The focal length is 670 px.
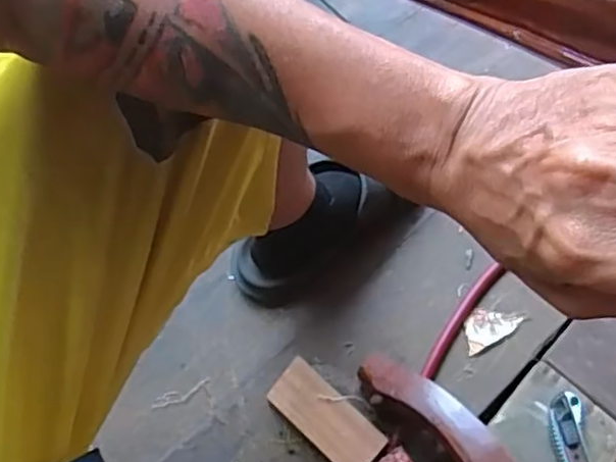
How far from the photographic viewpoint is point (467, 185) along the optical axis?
0.876 ft

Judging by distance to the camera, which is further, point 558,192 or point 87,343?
point 87,343

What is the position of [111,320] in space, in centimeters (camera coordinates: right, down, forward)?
(-10.1, 4.6, 35.4)

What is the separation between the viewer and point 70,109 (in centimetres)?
33.6

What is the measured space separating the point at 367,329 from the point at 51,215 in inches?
19.25

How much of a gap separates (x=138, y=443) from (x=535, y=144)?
626 millimetres

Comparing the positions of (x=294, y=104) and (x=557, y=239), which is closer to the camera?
(x=557, y=239)

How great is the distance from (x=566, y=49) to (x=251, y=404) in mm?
565

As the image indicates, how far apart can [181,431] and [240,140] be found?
45.9 cm

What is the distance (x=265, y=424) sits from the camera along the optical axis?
29.17 inches

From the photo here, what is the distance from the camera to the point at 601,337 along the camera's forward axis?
2.386 feet

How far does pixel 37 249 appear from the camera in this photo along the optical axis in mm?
345

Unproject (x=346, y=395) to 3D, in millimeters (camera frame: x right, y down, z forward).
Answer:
(42, 179, 743)

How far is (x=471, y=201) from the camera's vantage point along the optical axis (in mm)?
267

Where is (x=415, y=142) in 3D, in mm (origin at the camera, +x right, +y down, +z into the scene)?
(45, -37, 276)

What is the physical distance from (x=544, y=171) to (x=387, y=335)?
563mm

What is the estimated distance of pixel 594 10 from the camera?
0.259 meters

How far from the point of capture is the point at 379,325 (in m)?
0.775

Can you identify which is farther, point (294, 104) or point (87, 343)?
point (87, 343)

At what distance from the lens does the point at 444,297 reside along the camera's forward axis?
781 millimetres

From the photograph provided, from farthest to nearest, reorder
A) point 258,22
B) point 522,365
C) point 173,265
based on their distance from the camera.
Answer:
point 522,365 → point 173,265 → point 258,22

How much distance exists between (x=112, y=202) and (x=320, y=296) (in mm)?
461

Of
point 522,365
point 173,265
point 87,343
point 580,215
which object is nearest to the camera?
point 580,215
